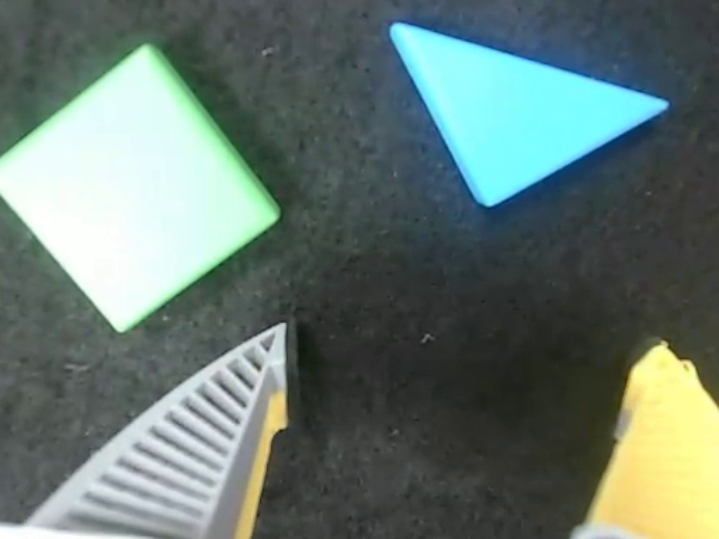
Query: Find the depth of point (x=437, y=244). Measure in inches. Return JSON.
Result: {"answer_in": 4.7}
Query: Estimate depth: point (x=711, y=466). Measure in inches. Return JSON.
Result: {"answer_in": 3.6}
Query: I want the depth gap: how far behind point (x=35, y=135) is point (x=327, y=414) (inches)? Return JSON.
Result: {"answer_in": 1.1}
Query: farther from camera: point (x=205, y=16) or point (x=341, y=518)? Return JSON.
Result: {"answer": "point (x=341, y=518)"}
